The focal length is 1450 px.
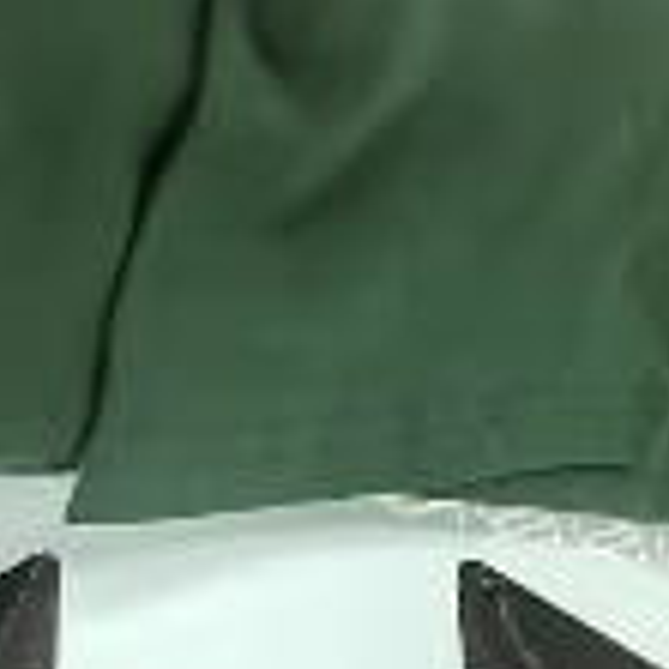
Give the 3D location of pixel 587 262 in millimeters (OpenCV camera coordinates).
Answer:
(59, -17, 341)

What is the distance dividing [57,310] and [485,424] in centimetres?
11.5

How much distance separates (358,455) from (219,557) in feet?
0.128

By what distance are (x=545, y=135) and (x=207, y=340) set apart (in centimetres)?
9.1

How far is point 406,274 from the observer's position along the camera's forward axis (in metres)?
0.318

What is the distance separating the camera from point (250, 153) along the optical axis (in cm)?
29.4

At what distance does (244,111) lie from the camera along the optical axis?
291mm

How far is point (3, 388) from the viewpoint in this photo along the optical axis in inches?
10.79

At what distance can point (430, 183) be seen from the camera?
0.316 meters

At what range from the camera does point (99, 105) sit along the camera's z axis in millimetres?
276

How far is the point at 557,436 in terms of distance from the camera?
358 millimetres

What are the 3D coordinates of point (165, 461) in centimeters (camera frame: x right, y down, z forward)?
(-3.5, 2.6, 30.1)

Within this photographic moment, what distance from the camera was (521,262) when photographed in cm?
33.2

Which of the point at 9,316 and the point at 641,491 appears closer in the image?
the point at 9,316

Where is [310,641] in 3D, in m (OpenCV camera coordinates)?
(-0.006, 0.074, 0.344)

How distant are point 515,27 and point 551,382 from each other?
86 mm

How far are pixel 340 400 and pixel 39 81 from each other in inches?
3.85

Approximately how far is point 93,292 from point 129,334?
11 mm

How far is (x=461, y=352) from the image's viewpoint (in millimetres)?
334
